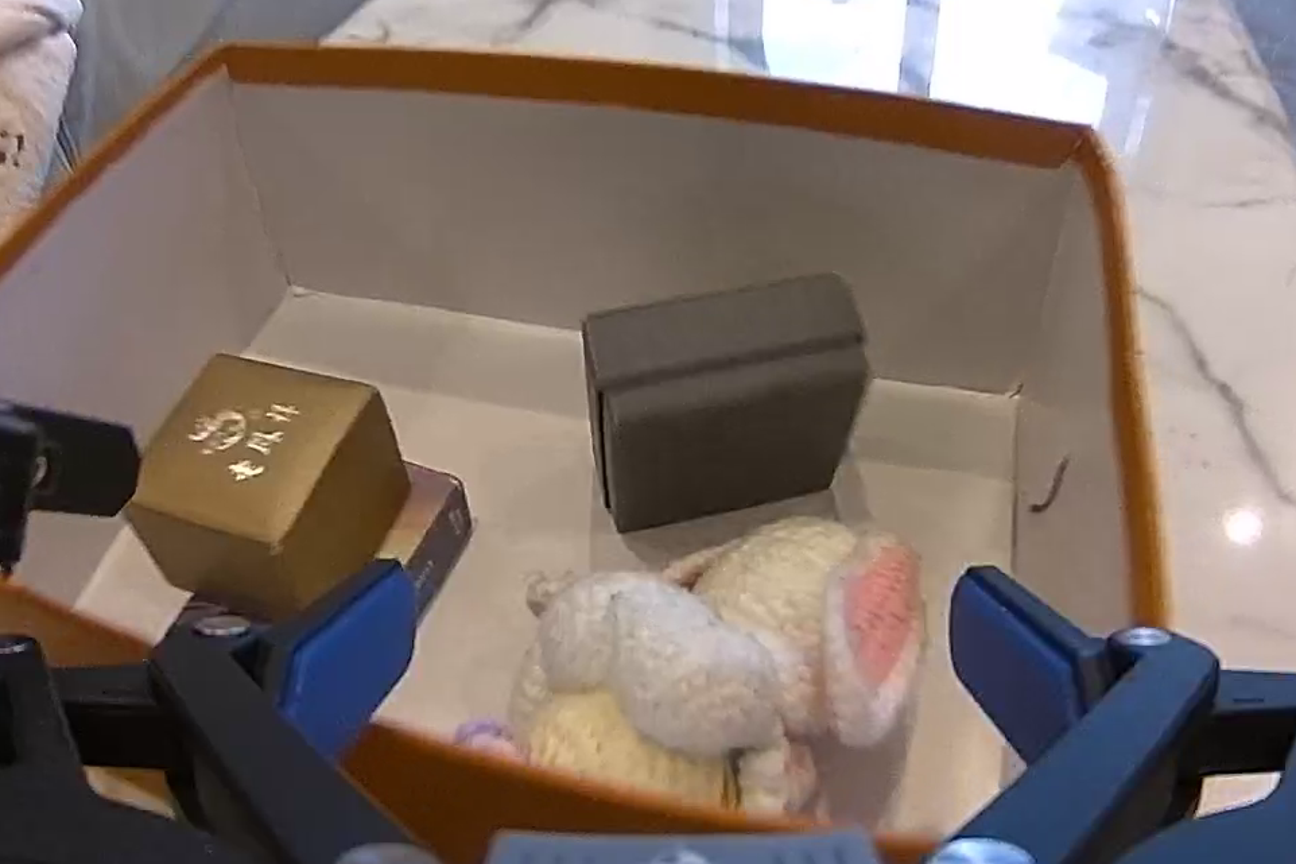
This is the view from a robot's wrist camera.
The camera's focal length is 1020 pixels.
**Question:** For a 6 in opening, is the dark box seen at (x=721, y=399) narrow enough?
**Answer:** yep

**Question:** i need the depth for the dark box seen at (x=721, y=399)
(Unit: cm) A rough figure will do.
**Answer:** Maybe 27 cm.

